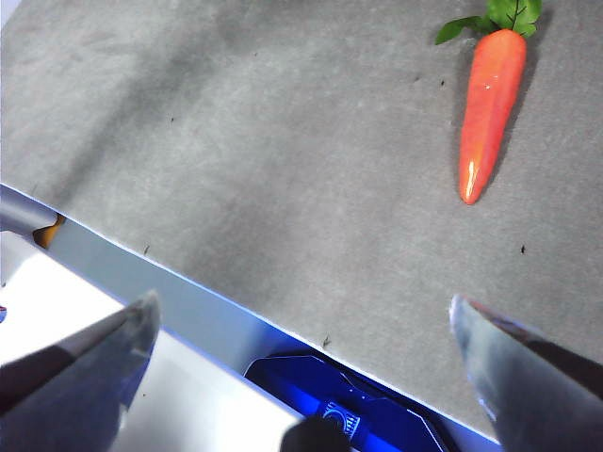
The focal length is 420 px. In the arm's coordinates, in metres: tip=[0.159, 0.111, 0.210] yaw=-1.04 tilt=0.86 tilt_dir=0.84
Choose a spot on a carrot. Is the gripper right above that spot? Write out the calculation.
Carrot: at (499, 58)
Where the gripper would land: (400, 374)
Gap right in the image ≈ 0.101 m
Gap up in the image ≈ 0.224 m
Image right, in the arm's axes = (cos(yaw), sin(yaw)) = (cos(-1.04), sin(-1.04)) = (0.506, -0.862)
Image up, in the arm's axes = (-sin(yaw), cos(yaw)) = (0.862, 0.506)
Move = gap right × image right + gap up × image up = 0.101 × (0.506, -0.862) + 0.224 × (0.862, 0.506) = (0.244, 0.026) m
Goal = tip + move = (0.159, 0.111) + (0.244, 0.026) = (0.403, 0.137) m
Length of the move = √(0.244² + 0.026²) = 0.245 m
Lined up (within 0.02 m)? 0.245 ≥ 0.02, so no
